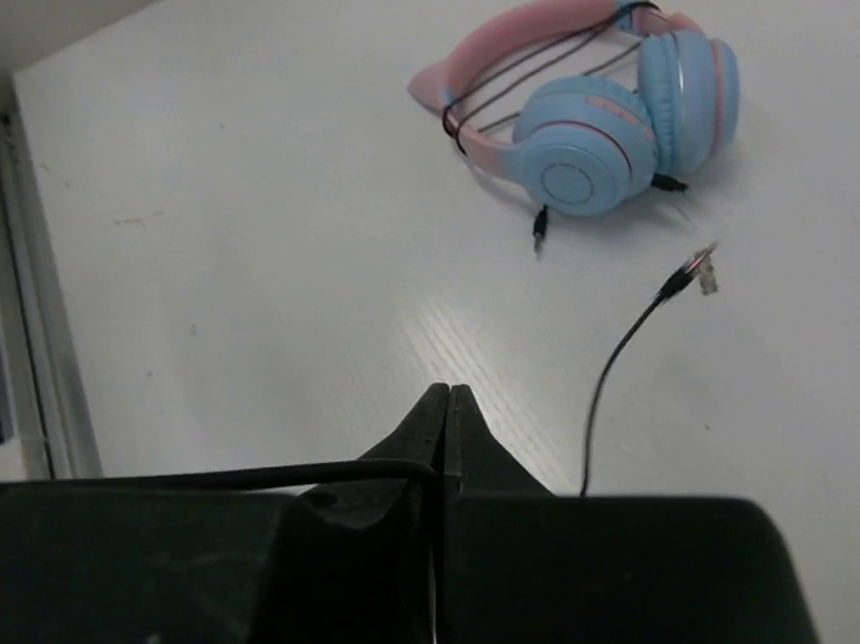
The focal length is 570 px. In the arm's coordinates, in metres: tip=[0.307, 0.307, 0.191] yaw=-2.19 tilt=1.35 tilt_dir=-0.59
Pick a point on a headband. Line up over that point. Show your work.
Headband: pixel (552, 16)
Where the gripper would land: (510, 507)
Gap right in the image ~ 0.046 m
Gap up in the image ~ 0.356 m
Image right, in the arm's axes = (cos(yaw), sin(yaw)) = (cos(-2.19), sin(-2.19)) = (-0.580, -0.814)
Image up, in the arm's axes = (-sin(yaw), cos(yaw)) = (0.814, -0.580)
Move = gap right * image right + gap up * image up = 0.046 * (-0.580, -0.814) + 0.356 * (0.814, -0.580) = (0.263, -0.244) m
Goal = tip + move = (0.307, 0.307) + (0.263, -0.244) = (0.570, 0.063) m
Distance to move = sqrt(0.263**2 + (-0.244)**2) = 0.359 m
Already lined up (within 0.02 m)? 0.359 >= 0.02, so no
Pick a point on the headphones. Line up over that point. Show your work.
Headphones: pixel (594, 141)
Where the gripper would land: (510, 507)
Gap right in the image ~ 0.059 m
Gap up in the image ~ 0.179 m
Image right, in the arm's axes = (cos(yaw), sin(yaw)) = (cos(-2.19), sin(-2.19)) = (-0.580, -0.814)
Image up, in the arm's axes = (-sin(yaw), cos(yaw)) = (0.814, -0.580)
Move = gap right * image right + gap up * image up = 0.059 * (-0.580, -0.814) + 0.179 * (0.814, -0.580) = (0.111, -0.152) m
Goal = tip + move = (0.307, 0.307) + (0.111, -0.152) = (0.418, 0.155) m
Distance to move = sqrt(0.111**2 + (-0.152)**2) = 0.188 m
Already lined up (within 0.02 m)? 0.188 >= 0.02, so no
